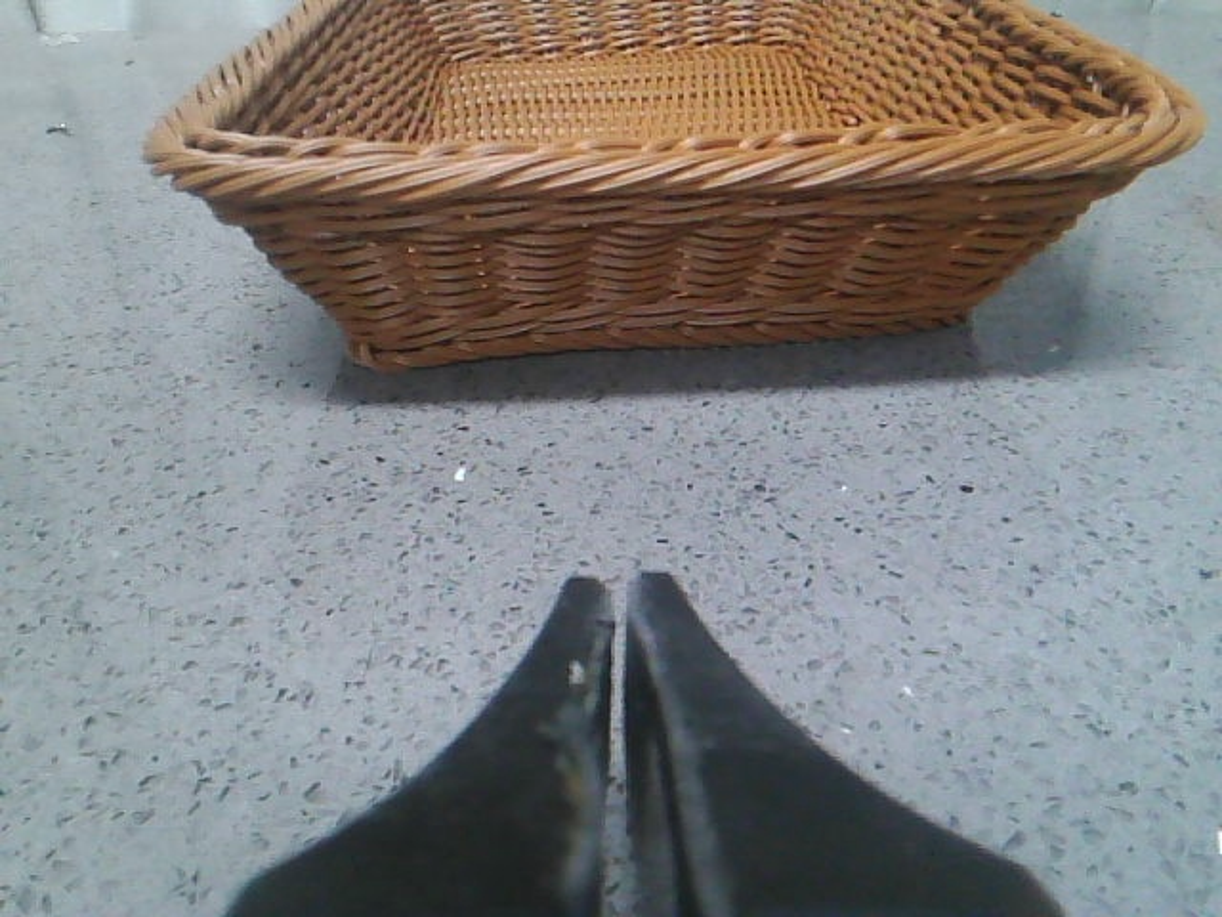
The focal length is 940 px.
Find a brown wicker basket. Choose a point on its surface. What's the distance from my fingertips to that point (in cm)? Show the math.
Where the fingertips would meet: pixel (609, 688), depth ~ 11.6 cm
Brown wicker basket: pixel (669, 211), depth ~ 20.8 cm
Forward = object depth - fingertip depth = 20.8 - 11.6 = 9.2 cm
Right of the fingertips ~ 1.3 cm
Down from the fingertips ~ -7.9 cm
Total distance = sqrt(forward**2 + right**2 + down**2) = sqrt(9.2**2 + 1.3**2 + (-7.9)**2) = 12.2 cm
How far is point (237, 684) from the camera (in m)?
0.17
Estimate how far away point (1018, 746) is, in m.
0.16
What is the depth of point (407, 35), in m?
0.43
